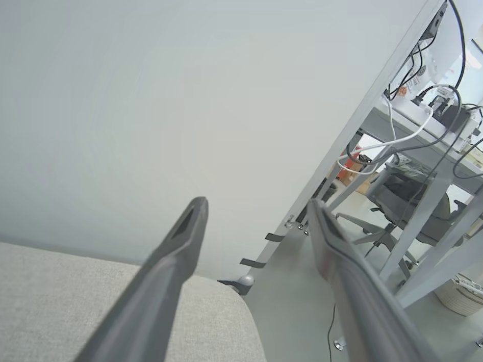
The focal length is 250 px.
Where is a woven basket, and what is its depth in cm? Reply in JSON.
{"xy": [459, 300], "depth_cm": 151.3}
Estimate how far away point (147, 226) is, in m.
0.49
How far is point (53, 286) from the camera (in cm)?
28.8
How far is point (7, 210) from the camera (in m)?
0.42
